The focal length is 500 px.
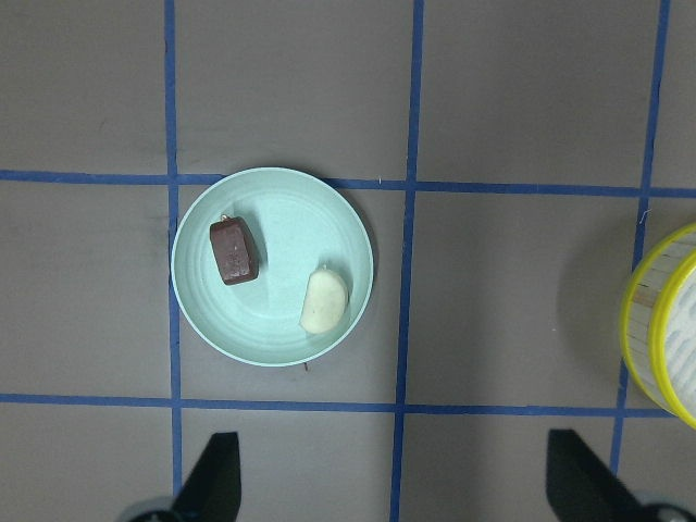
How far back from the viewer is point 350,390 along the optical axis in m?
0.542

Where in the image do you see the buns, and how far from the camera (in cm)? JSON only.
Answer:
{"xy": [234, 249], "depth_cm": 47.6}

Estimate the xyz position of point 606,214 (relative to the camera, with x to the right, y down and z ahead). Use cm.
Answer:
(26.2, -4.7, 52.0)

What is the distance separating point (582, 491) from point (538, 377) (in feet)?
1.470

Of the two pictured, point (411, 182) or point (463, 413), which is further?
point (463, 413)

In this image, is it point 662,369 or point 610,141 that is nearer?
point 662,369

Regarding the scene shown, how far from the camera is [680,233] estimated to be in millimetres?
513

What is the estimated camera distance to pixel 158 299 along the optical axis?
52.6 centimetres

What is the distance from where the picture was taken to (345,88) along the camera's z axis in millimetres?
501

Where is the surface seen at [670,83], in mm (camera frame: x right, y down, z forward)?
(319, -178, 503)

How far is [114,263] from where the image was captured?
1.709 feet

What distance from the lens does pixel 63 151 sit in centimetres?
50.5

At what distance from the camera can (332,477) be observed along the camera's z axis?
0.555 metres

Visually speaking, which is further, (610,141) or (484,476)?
(484,476)

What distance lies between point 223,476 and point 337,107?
16.86 inches

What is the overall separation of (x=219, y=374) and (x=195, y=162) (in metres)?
0.224

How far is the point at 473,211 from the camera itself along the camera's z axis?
51.8 cm

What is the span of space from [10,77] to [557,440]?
580mm
